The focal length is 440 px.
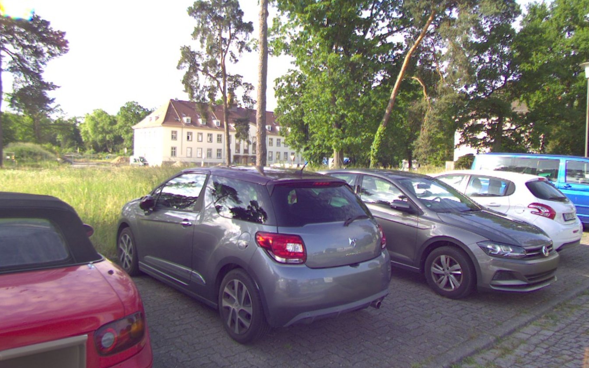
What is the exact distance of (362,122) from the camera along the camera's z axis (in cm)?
4683

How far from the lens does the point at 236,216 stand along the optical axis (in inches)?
152

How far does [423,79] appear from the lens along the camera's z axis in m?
40.6

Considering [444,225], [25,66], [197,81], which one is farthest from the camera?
[197,81]

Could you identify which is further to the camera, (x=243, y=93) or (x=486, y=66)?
(x=243, y=93)

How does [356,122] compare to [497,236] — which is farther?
[356,122]

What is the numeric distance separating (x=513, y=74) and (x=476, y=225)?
55.7 metres

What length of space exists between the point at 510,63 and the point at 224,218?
175 feet

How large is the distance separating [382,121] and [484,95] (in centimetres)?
1309

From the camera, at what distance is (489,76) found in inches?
2020

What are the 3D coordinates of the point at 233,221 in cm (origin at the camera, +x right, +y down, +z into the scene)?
(-54, 32, 387)

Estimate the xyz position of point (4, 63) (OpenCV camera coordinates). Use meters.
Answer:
(-27.88, -11.14, 39.95)

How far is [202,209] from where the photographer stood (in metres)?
4.25

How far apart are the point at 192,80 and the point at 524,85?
38738 mm

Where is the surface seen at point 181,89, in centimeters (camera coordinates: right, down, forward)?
(-1375, -1104, 5190)

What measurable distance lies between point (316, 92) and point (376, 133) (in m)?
7.29

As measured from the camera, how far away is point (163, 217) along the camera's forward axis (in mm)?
4800

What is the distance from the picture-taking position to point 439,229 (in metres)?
5.51

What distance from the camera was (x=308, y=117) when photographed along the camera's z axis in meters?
44.8

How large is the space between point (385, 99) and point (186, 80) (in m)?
23.7

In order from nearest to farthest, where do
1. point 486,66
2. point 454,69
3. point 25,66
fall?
point 454,69 < point 25,66 < point 486,66

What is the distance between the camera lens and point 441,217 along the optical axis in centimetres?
557

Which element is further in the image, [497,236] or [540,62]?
[540,62]
